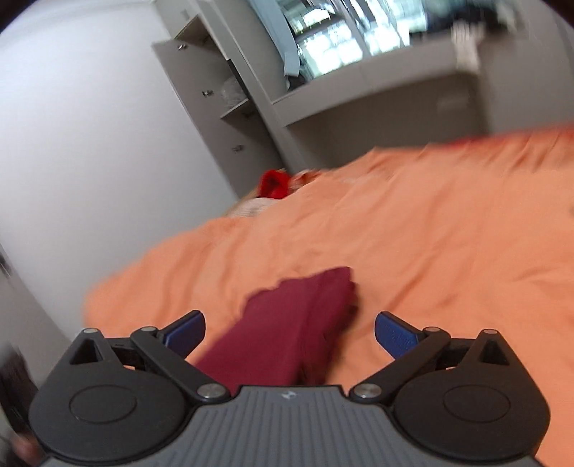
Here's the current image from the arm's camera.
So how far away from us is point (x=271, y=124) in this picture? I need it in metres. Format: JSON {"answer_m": 1.69}
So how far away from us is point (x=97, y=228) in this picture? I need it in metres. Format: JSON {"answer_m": 1.30}
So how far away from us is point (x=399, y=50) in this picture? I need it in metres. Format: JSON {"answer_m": 1.12}
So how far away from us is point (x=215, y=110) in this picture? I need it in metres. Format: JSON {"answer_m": 1.99}
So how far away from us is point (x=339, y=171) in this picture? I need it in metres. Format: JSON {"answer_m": 1.17}
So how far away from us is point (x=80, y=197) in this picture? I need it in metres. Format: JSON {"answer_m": 1.21}
